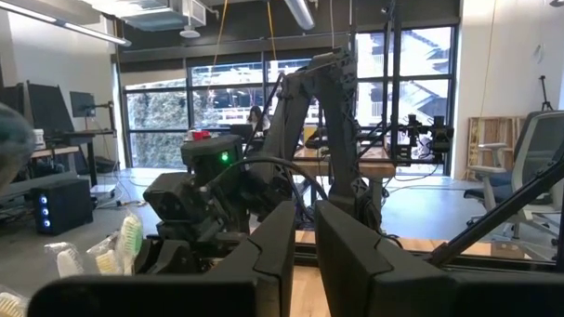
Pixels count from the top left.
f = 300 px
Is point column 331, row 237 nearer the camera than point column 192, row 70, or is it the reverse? point column 331, row 237
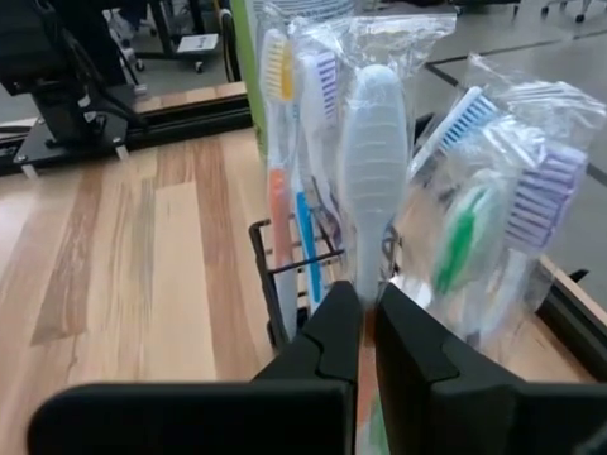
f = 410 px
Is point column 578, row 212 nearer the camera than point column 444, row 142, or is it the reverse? point column 444, row 142
